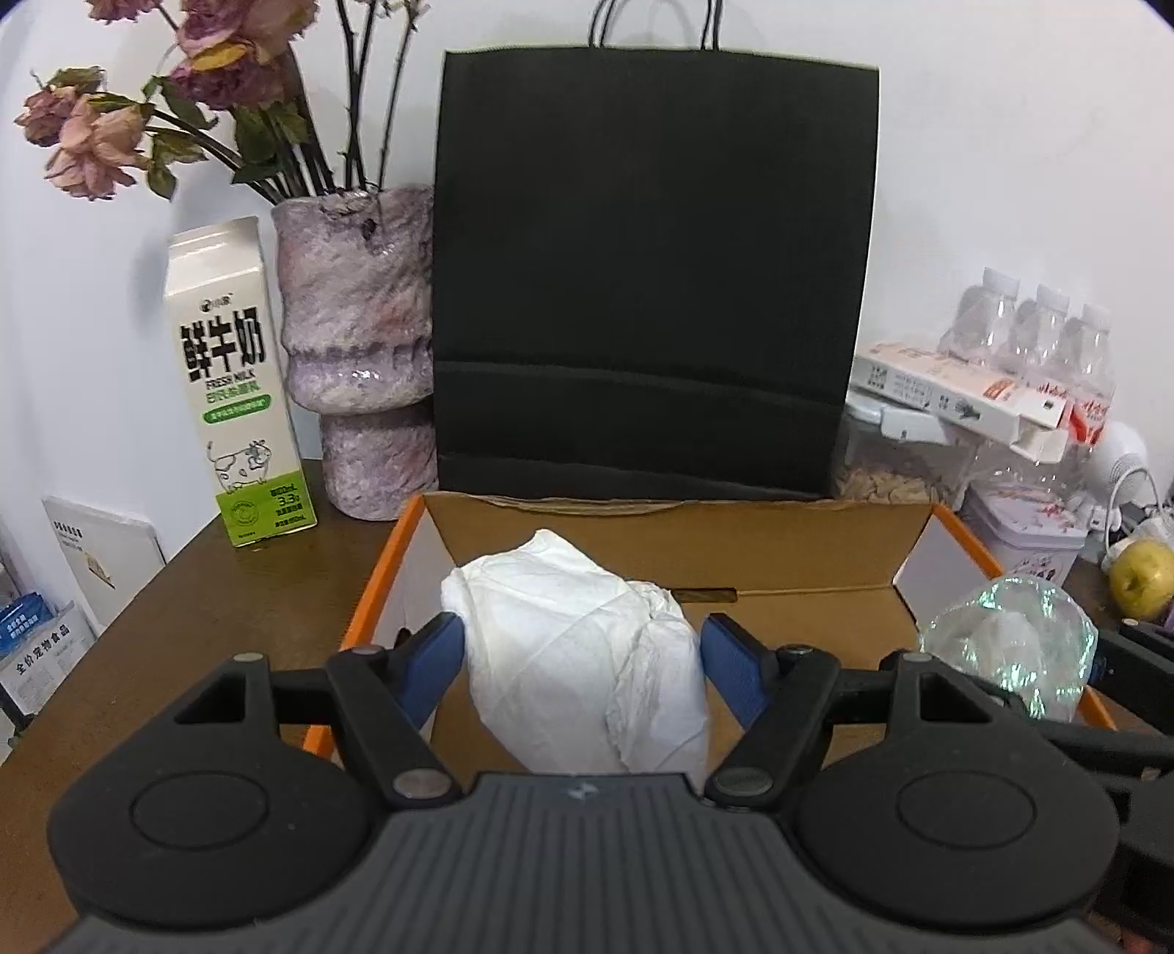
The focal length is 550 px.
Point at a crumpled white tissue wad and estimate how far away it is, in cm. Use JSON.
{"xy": [580, 661], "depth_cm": 13.7}
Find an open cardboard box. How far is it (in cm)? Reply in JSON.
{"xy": [808, 544], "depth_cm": 31.4}
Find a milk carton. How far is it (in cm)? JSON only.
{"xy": [235, 390], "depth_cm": 30.9}
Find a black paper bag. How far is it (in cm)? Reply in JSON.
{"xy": [654, 294], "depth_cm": 29.1}
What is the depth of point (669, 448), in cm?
33.1
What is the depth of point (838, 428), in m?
0.304
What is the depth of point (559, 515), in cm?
30.4
